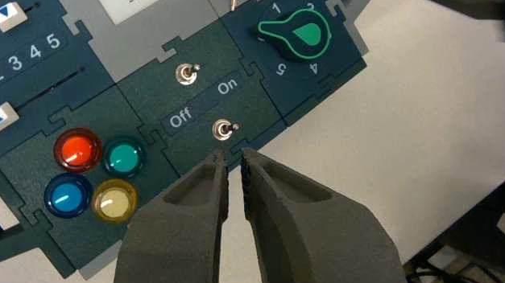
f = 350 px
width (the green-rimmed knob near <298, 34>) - 5cm.
